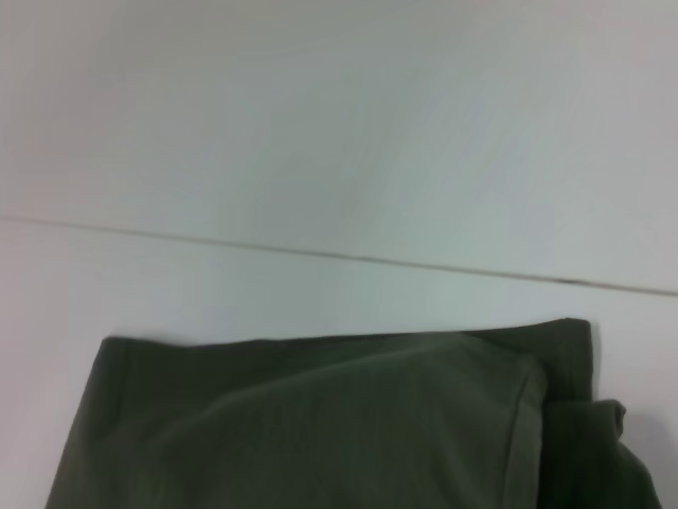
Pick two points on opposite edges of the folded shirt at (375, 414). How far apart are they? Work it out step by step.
True size ≈ 28.6 cm
Opposite edges: (76, 414), (624, 414)
Size in pixels = 624 - 76 = 548 px
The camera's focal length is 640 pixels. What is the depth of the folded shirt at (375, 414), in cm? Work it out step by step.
Distance = focal length × true size / size in pixels = 640 × 28.6 / 548 = 33.4 cm
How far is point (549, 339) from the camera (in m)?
0.319
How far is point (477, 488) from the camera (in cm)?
28.3
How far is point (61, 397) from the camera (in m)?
0.376
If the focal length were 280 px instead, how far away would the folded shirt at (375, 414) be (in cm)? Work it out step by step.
Distance = focal length × true size / size in pixels = 280 × 28.6 / 548 = 14.6 cm
